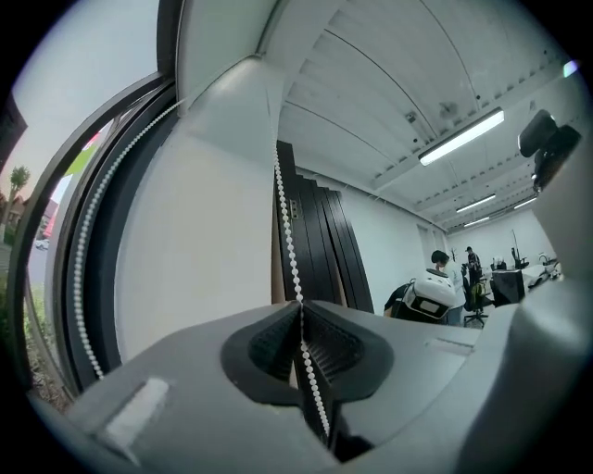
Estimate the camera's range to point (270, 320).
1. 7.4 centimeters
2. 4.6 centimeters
1. 7.4 centimeters
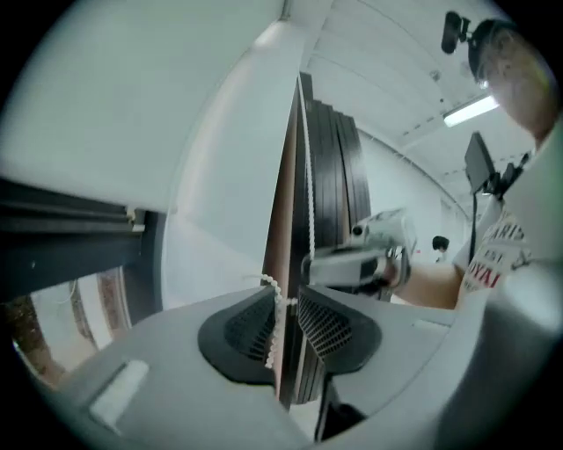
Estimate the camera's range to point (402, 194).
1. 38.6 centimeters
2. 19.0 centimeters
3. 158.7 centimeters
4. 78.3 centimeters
3. 158.7 centimeters
